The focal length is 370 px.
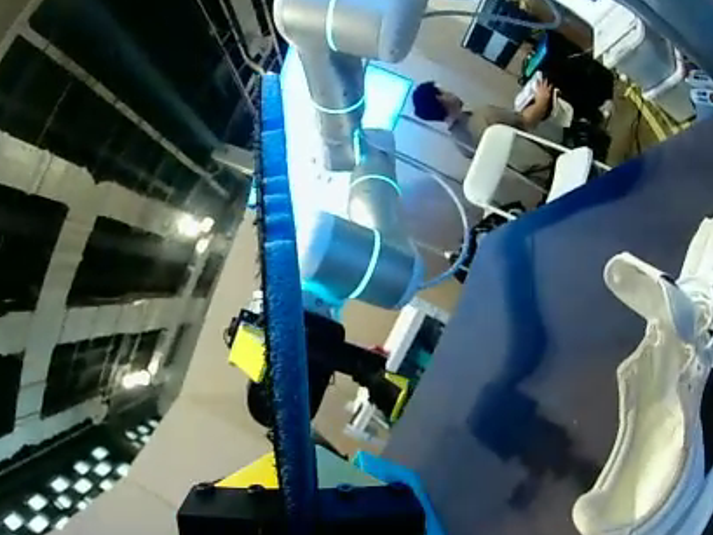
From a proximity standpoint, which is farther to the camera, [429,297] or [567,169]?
[429,297]

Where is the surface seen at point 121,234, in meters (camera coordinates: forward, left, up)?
(4.219, 3.122, 0.523)

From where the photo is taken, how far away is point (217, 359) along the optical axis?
97.68 inches

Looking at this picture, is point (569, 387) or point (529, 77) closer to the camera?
point (569, 387)

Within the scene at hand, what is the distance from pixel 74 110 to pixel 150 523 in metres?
3.97

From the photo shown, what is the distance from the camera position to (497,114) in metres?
1.67

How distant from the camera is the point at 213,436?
7.831 ft

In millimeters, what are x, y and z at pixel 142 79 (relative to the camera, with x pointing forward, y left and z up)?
(3593, 2534, 2451)

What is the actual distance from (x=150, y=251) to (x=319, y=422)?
400.5cm

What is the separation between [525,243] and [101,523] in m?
2.46

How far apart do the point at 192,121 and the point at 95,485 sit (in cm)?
572.0

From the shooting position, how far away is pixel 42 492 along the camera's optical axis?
293.8 cm

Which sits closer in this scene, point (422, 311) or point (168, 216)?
point (422, 311)

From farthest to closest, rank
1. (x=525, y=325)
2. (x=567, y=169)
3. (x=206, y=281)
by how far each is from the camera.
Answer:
(x=206, y=281), (x=567, y=169), (x=525, y=325)

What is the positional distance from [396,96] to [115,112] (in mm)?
3595

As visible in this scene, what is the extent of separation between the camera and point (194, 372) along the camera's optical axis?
8.221 ft

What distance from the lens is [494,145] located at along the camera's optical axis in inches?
62.79

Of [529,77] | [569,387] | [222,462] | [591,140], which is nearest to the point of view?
[569,387]

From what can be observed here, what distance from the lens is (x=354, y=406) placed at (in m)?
2.04

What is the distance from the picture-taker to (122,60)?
124.58 inches

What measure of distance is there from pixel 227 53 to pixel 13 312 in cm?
485.2

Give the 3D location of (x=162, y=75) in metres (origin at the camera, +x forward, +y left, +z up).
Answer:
(3.901, 2.412, 2.624)

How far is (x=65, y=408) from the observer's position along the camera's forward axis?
3822mm
